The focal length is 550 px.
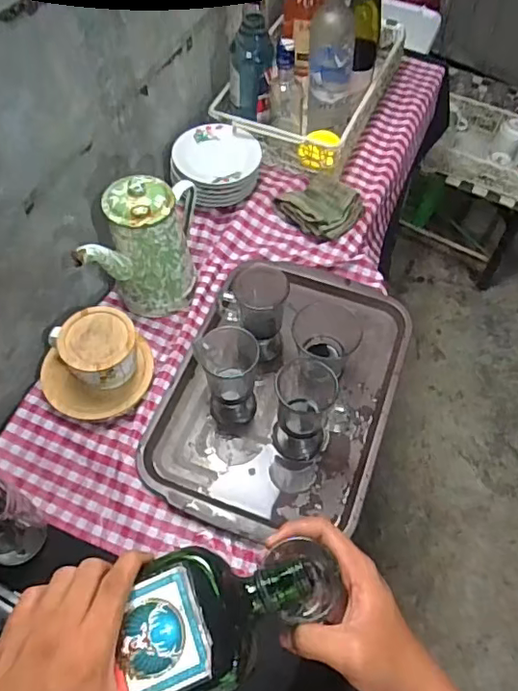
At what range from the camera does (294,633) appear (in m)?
0.372

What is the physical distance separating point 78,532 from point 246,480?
22.7cm

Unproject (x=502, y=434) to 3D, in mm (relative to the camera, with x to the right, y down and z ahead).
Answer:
(701, 257, 1594)

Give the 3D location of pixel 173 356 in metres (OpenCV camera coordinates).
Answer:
(-0.130, 0.017, 0.842)

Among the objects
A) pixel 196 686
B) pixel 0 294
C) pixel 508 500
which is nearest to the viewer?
pixel 196 686

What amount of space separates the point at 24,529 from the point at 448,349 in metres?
1.402

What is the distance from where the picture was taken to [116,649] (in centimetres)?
34.0

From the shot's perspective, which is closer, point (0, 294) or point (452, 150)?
point (0, 294)

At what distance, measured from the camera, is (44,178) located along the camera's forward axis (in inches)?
28.08

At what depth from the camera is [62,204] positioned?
30.12 inches

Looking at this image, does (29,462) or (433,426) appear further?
(433,426)

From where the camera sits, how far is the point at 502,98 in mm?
1651

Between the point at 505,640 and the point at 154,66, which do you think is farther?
the point at 505,640

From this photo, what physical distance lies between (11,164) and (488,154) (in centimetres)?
134.0

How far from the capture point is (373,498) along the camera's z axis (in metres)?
1.487

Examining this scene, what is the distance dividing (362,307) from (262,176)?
32.0 centimetres

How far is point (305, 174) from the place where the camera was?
1.038 meters

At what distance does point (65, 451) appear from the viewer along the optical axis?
0.772 meters

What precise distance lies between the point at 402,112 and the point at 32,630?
43.12 inches

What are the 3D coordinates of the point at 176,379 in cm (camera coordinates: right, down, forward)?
(-12.2, 5.0, 81.6)

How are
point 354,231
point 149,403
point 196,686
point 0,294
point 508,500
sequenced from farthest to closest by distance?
1. point 508,500
2. point 354,231
3. point 149,403
4. point 0,294
5. point 196,686

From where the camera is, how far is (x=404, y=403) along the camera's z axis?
163.4cm

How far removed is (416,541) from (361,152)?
97.7 cm
